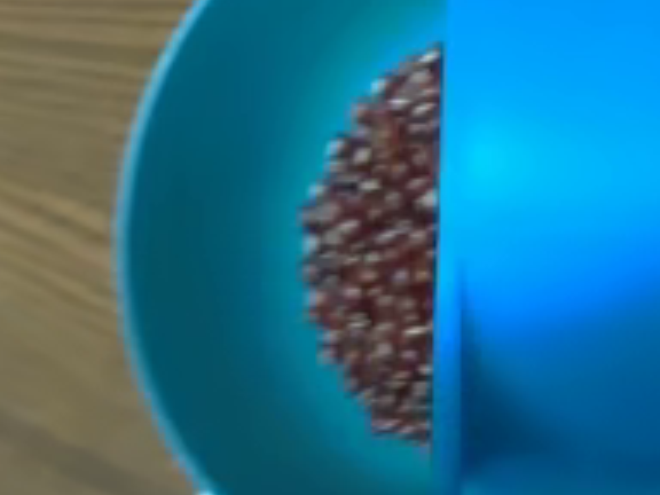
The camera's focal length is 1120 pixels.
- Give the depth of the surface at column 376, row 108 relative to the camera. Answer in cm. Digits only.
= 30.5
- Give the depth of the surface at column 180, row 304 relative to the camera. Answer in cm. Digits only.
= 27.3
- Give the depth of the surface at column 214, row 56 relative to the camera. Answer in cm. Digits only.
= 27.6
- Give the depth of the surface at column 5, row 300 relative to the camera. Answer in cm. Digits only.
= 40.1
